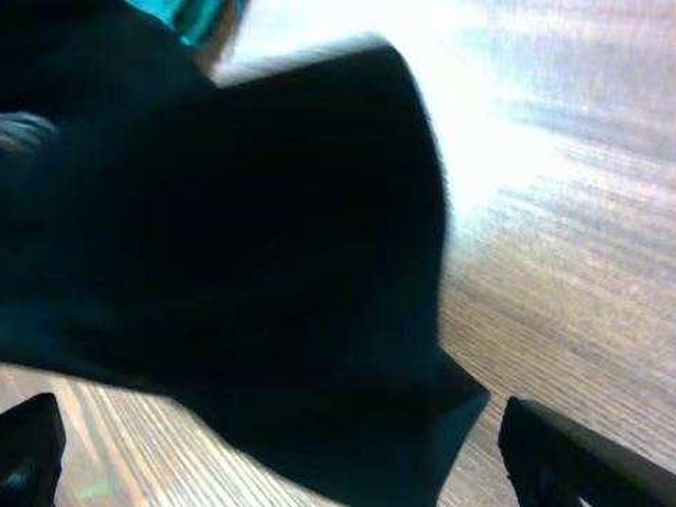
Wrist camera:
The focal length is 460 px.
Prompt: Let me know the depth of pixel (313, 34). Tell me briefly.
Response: Pixel (313, 34) is at a depth of 372mm.

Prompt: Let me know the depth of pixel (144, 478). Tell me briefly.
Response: Pixel (144, 478) is at a depth of 388mm.

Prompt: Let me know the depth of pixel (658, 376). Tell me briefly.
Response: Pixel (658, 376) is at a depth of 221mm.

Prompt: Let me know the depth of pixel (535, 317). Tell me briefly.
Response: Pixel (535, 317) is at a depth of 251mm.

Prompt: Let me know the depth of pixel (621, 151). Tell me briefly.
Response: Pixel (621, 151) is at a depth of 244mm.

